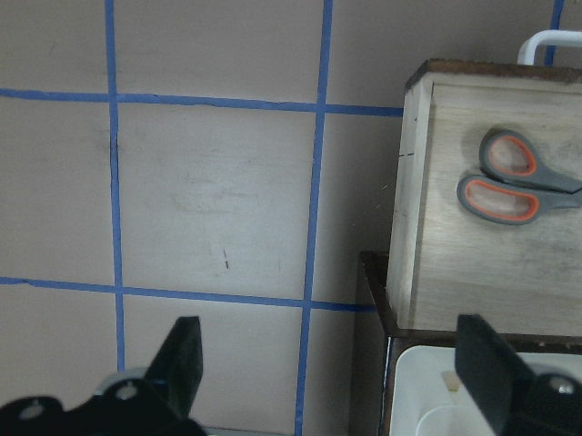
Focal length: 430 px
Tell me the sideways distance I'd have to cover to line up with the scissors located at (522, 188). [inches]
The arm's lateral step to align the jaws with the scissors located at (522, 188) is 6.8 inches right.

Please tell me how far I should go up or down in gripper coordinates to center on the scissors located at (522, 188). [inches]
The up/down offset of the scissors located at (522, 188) from the tool axis, in the end effector's frame, is 0.8 inches up.

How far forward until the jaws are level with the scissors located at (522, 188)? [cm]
In the pointing direction, the distance still to close between the jaws and the scissors located at (522, 188) is 21.3 centimetres.

